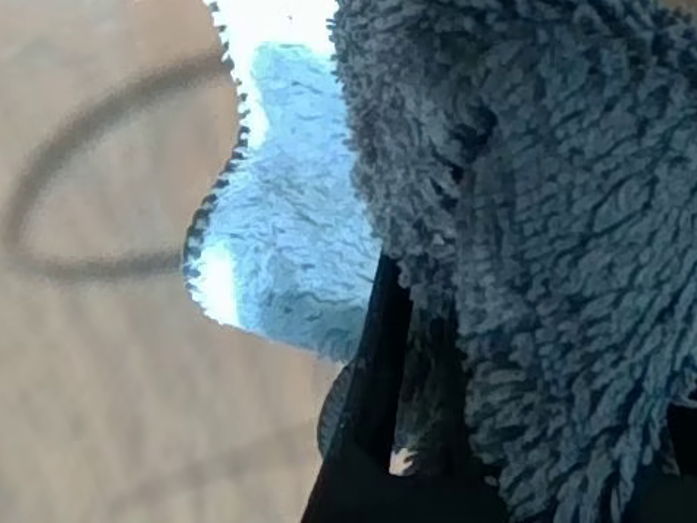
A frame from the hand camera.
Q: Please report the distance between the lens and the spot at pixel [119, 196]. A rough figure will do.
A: 0.24 metres
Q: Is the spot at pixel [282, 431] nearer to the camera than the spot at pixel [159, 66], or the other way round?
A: the spot at pixel [159, 66]
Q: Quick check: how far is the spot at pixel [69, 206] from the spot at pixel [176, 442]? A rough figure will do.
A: 0.08 metres
